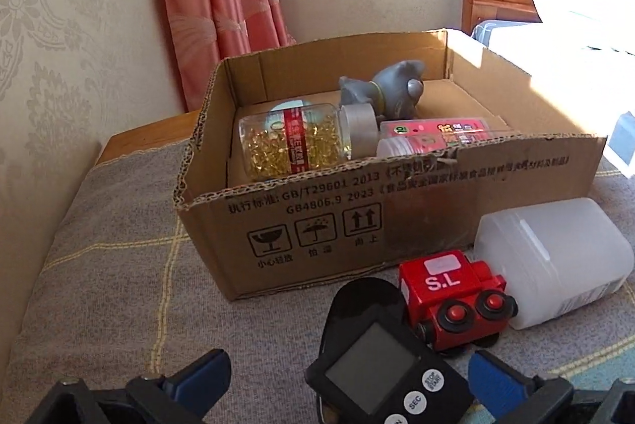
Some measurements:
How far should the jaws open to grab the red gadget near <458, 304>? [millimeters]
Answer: Best guess: 51mm.
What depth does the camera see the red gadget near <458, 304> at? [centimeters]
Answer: It's 17.7cm away.
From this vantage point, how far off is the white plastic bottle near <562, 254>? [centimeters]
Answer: Roughly 17.5cm from the viewpoint.
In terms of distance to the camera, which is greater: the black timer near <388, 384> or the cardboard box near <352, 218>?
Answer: My answer is the cardboard box.
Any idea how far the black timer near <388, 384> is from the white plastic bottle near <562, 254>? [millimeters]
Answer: About 112mm.
